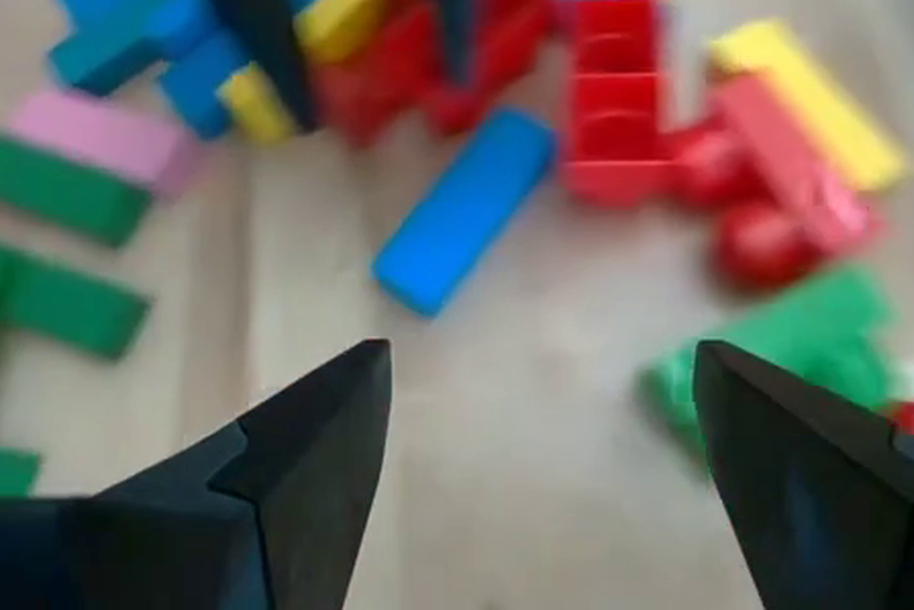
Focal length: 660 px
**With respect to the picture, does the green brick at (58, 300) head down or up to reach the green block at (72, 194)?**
up

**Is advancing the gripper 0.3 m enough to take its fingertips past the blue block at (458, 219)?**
yes

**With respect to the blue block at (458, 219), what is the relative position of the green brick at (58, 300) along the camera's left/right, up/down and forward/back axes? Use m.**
0.139 to the left; 0.028 down; 0.006 forward

